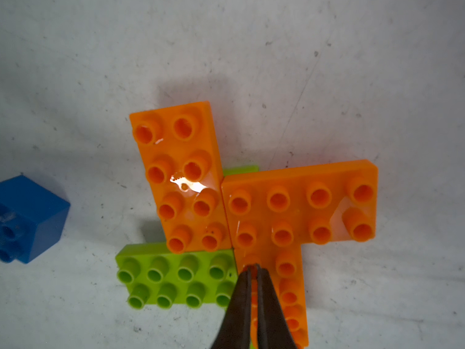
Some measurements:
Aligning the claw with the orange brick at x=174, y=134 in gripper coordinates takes 3 cm left and 6 cm up.
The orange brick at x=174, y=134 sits 7 cm from the gripper's fingertips.
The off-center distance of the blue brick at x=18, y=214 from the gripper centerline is 12 cm left.
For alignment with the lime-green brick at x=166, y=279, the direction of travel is left.
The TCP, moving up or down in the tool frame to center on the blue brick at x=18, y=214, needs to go 2 cm up.
